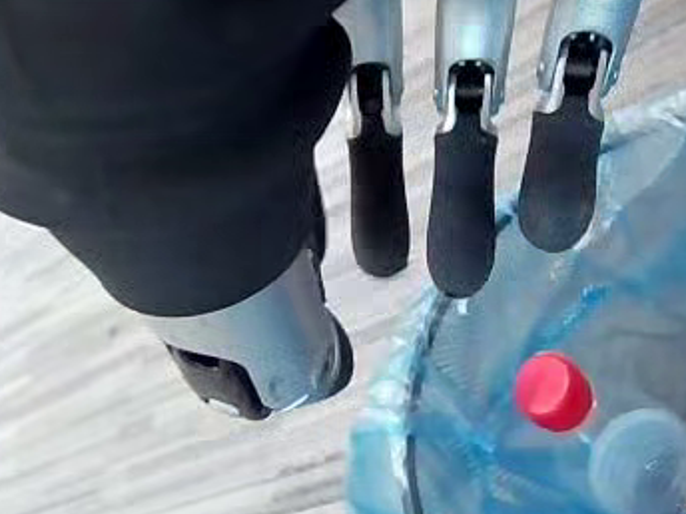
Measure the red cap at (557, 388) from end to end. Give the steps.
Actual span ≈ 3.0 cm
Edge pixels: (527, 419), (578, 369)
Span in pixels = √((578 − 527)² + (419 − 369)²) = 71 px
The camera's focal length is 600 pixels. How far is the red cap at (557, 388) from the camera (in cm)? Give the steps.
Depth = focal length × actual span / span in pixels = 600 × 3.0 / 71 = 25.4 cm
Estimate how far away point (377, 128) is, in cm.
13.5
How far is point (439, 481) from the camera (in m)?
0.23
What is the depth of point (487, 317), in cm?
26.7
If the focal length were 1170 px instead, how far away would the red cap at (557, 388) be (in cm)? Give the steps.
Depth = focal length × actual span / span in pixels = 1170 × 3.0 / 71 = 49.4 cm
